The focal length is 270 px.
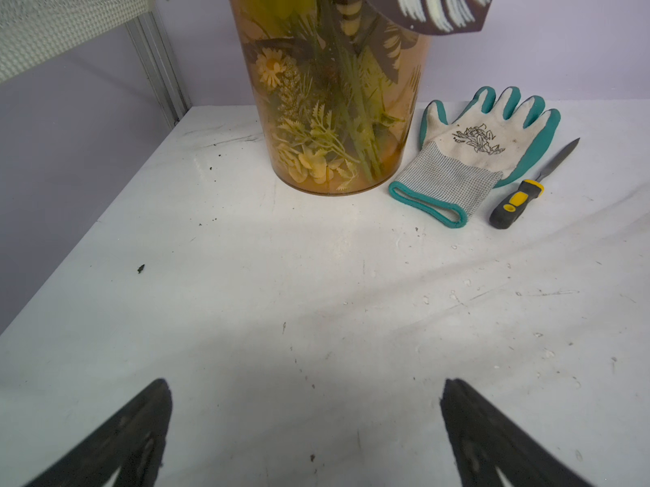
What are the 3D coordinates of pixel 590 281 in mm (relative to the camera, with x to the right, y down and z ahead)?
(178, 23, 193)

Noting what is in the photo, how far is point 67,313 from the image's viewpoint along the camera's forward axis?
19.5 cm

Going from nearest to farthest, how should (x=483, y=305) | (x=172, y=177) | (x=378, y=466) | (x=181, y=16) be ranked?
(x=378, y=466) < (x=483, y=305) < (x=172, y=177) < (x=181, y=16)

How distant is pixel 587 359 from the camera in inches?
6.37

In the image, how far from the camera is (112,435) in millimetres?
66

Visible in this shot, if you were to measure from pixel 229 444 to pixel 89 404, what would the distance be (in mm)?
90

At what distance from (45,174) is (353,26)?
292mm

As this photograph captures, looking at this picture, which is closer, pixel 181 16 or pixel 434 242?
pixel 434 242

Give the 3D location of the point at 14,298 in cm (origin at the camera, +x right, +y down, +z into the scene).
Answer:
(-25.7, 4.3, 21.4)

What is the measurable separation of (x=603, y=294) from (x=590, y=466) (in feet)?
0.336

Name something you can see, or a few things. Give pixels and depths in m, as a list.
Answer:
- teal-and-white glove (477, 143): 0.276 m
- amber vase (332, 126): 0.215 m

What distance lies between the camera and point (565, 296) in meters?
0.186

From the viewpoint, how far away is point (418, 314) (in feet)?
0.599

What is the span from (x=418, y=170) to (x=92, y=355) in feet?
0.939

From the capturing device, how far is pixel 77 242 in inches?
10.25

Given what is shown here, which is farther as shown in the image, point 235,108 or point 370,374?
point 235,108

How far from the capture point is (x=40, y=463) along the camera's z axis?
139mm

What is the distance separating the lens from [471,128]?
0.289 m
